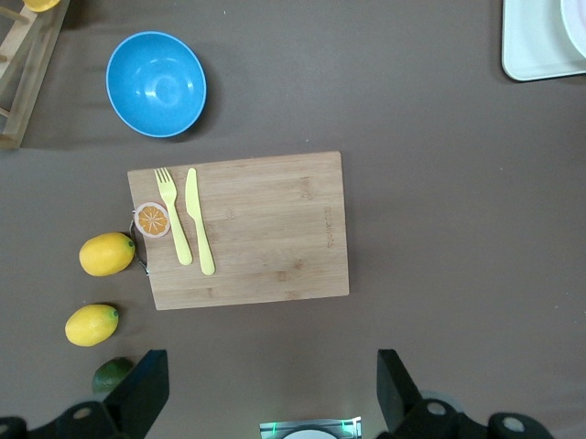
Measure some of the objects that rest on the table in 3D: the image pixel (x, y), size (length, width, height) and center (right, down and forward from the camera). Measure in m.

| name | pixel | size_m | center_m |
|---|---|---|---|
| blue bowl | [156, 83] | [0.132, 0.128, 0.050] | [-0.187, -0.187, 0.506] |
| yellow lemon | [105, 254] | [0.077, 0.060, 0.056] | [-0.285, 0.049, 0.562] |
| yellow lemon | [92, 325] | [0.074, 0.060, 0.057] | [-0.328, 0.168, 0.590] |

